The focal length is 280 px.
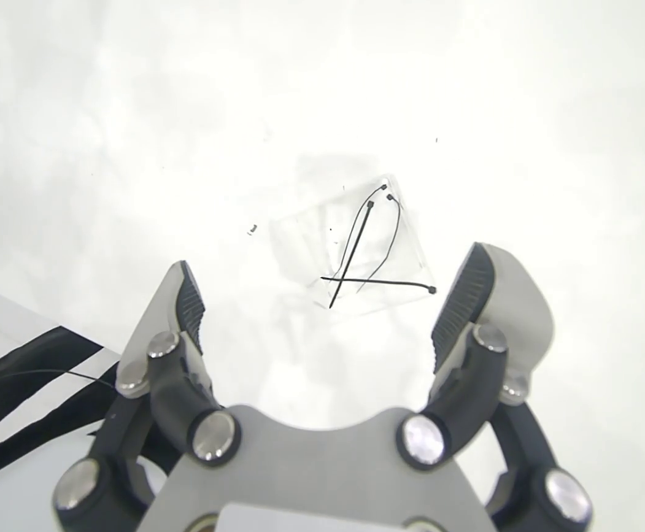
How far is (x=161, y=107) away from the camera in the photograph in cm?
22.3

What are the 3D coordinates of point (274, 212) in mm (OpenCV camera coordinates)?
(-42, -48, 235)

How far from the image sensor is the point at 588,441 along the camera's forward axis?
25.0 cm

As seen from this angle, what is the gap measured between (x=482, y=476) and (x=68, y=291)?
1.513 feet

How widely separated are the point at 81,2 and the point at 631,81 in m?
0.41

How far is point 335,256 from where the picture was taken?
0.24 meters

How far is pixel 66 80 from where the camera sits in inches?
8.96

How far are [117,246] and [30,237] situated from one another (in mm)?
99

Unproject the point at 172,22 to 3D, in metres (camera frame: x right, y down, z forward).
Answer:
(-0.119, -0.195, 0.202)

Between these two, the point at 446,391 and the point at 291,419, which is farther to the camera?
the point at 291,419

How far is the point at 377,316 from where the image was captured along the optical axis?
24.9cm

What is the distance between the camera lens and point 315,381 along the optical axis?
11.06 inches

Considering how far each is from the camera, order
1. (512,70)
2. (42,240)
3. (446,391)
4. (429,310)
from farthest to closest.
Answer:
(42,240) → (429,310) → (512,70) → (446,391)

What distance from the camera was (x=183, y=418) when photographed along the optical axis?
6.8 centimetres

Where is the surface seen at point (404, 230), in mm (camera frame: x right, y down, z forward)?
(67, -30, 221)

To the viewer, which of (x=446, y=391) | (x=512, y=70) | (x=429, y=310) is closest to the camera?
(x=446, y=391)

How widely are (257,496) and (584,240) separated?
0.26 metres

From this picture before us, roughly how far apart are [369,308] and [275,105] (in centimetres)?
18.8

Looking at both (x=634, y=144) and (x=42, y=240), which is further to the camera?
(x=42, y=240)

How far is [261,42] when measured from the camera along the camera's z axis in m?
0.20

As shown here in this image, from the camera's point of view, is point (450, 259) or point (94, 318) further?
point (94, 318)

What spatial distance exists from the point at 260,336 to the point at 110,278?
0.17 m

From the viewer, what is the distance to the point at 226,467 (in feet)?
0.19
